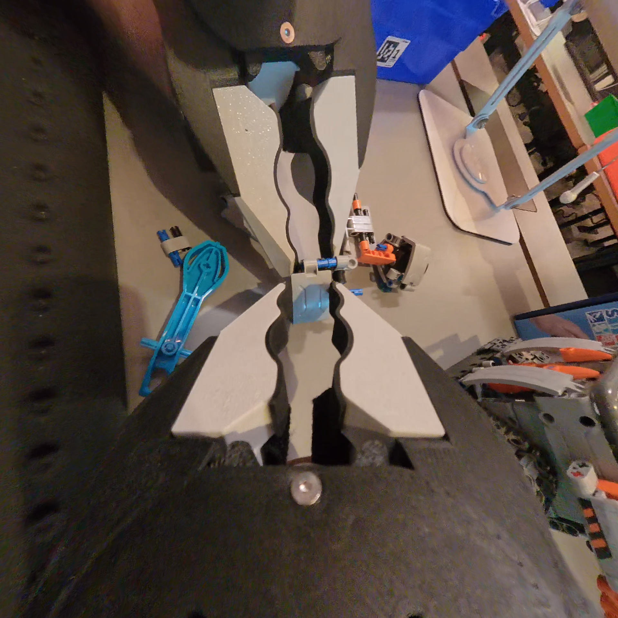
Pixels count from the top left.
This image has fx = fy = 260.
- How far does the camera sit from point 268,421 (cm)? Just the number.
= 7.0
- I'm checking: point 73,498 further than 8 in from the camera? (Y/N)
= N
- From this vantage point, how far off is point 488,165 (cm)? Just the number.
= 39.4
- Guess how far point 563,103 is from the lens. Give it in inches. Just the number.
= 48.4
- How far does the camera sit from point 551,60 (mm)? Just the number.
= 1335
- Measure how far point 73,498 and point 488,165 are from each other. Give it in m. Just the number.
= 0.551
